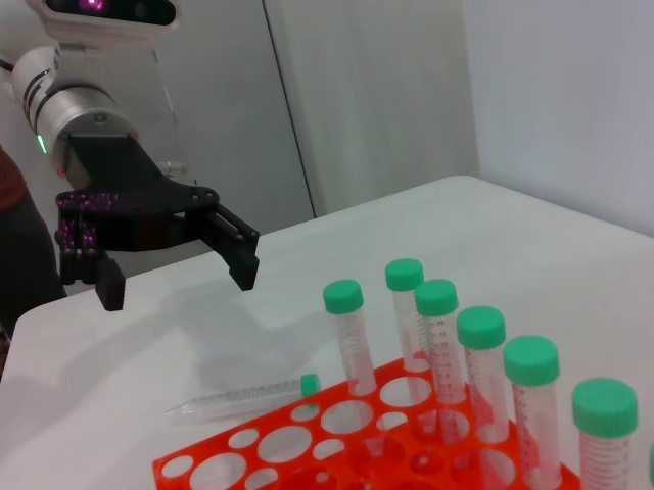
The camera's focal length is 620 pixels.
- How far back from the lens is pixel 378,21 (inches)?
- ~51.7 in
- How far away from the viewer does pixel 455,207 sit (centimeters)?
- ~76.7 cm
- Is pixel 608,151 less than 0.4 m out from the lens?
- No
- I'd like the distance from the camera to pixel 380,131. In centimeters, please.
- ~147.1 cm
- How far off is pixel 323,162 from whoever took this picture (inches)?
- ~74.9 in
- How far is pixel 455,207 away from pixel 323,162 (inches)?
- ~46.0 in
